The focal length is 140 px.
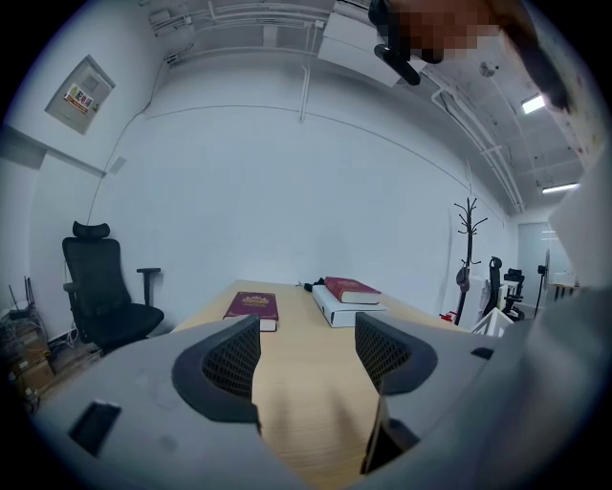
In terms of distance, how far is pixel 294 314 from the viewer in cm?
50.8

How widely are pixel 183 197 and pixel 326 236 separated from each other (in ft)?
3.399

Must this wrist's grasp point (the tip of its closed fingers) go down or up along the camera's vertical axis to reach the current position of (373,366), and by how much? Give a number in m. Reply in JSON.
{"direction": "down", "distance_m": 0.018}

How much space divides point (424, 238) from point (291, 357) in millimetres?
1468

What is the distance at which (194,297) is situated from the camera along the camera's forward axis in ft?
2.621

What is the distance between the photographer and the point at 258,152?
0.881m

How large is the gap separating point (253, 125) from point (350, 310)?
1.314m

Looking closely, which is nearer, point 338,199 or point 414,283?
point 338,199

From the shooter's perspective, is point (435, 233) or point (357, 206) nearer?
point (357, 206)

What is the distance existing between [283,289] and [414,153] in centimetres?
177.3

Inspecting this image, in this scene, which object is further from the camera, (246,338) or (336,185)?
(336,185)

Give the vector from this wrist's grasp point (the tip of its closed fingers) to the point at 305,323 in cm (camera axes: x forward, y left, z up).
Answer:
(33.9, 1.9, -21.3)

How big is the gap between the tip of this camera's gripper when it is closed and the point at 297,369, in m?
0.248

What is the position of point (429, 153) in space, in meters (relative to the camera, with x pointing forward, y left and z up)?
(1.219, -1.406, 1.059)

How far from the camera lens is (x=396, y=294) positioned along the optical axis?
1096mm

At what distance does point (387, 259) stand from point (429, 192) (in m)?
0.909

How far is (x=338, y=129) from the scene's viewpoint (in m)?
0.996

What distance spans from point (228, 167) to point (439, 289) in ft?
7.397

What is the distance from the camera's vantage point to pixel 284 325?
1.375 ft

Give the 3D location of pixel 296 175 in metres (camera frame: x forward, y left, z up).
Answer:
(0.932, 0.081, 0.472)

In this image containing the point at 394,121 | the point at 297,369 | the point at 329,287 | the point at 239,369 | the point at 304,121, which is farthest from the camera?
the point at 394,121

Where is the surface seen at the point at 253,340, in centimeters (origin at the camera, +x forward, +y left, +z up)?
(7.8, 3.4, -6.0)

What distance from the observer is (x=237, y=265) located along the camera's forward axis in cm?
86.2

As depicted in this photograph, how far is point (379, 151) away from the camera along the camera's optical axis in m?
1.066

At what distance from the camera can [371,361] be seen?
68mm

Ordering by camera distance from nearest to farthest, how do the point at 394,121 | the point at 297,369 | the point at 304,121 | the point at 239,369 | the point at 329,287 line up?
1. the point at 239,369
2. the point at 297,369
3. the point at 329,287
4. the point at 304,121
5. the point at 394,121

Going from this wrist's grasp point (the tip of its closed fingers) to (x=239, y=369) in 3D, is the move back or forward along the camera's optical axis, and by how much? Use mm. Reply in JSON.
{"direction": "back", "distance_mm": 50}
